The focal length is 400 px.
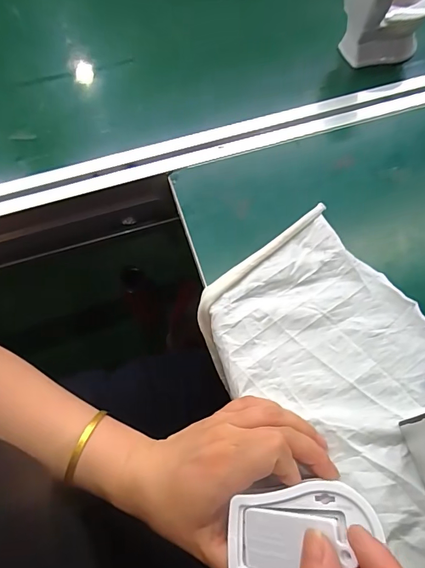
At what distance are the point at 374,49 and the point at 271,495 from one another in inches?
19.05

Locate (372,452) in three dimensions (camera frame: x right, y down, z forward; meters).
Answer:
(0.119, 0.126, 0.285)

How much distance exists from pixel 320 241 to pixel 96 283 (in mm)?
704

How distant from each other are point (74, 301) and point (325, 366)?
775 millimetres

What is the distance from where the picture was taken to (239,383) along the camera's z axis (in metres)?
0.32

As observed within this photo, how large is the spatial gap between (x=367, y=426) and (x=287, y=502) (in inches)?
3.76

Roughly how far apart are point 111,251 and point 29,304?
234 mm

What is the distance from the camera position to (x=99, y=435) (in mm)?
299

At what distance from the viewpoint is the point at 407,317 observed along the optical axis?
0.33 meters

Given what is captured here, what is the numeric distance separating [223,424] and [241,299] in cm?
10.8

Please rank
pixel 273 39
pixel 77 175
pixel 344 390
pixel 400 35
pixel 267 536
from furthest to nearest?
1. pixel 273 39
2. pixel 400 35
3. pixel 77 175
4. pixel 344 390
5. pixel 267 536

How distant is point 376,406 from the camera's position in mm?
302

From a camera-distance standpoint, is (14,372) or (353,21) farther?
(353,21)

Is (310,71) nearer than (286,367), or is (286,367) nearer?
(286,367)

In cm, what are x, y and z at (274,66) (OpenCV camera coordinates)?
(13.2, -44.9, 87.7)

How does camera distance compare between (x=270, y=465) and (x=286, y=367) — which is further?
(x=286, y=367)

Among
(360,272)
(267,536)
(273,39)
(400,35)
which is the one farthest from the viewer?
(273,39)

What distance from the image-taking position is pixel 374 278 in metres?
0.35

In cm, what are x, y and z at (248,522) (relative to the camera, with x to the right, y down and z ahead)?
(2.2, 14.4, 23.1)

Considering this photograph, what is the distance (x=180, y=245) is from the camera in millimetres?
902

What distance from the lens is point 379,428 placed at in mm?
290

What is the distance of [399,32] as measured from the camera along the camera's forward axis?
1.507 ft

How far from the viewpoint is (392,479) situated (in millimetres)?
275
